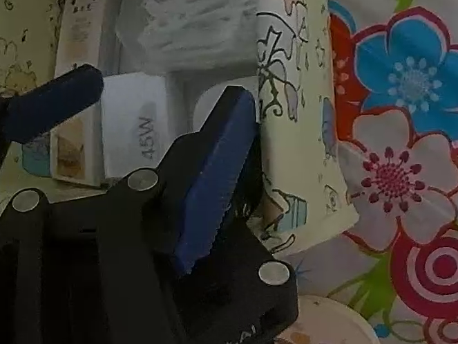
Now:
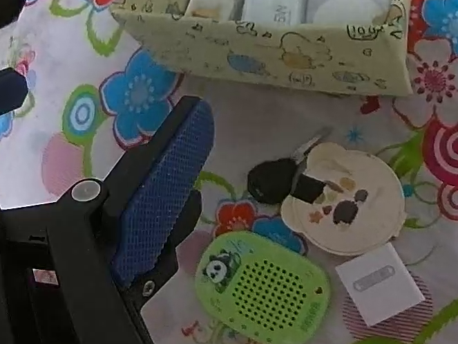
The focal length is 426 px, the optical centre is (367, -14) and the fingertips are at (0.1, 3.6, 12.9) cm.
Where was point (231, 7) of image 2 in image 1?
[91, 134]
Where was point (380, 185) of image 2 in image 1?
[342, 338]
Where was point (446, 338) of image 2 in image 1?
out of view
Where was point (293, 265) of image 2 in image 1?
out of view
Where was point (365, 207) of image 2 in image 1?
out of view
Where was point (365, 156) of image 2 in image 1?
[313, 302]
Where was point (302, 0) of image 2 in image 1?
[174, 98]
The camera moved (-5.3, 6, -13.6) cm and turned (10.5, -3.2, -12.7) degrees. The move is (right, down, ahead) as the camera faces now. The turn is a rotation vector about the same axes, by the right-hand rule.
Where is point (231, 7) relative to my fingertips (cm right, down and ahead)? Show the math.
In image 1: (91, 134)
Lens distortion: too large to triangulate
Estimated depth ~ 32.3 cm
Right of the camera ~ -10.7 cm
Down from the camera ~ 1.7 cm
From the fingertips = (right, down, depth) - fingertips = (-10.7, 1.7, 32.3) - (0.1, 3.6, 12.9) = (-10.8, -1.9, 19.4) cm
Is that point where the fingertips would close? no
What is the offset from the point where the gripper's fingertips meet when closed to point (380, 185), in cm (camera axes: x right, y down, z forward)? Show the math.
In image 1: (342, 338)
Lens distortion: too large to triangulate
Estimated depth ~ 26.0 cm
Right of the camera ~ 0.9 cm
Down from the camera ~ 13.2 cm
From the fingertips = (right, down, depth) - fingertips = (0.9, 13.2, 26.0) - (0.1, 3.6, 12.9) = (0.8, 9.6, 13.1) cm
Is that point where the fingertips would close? no
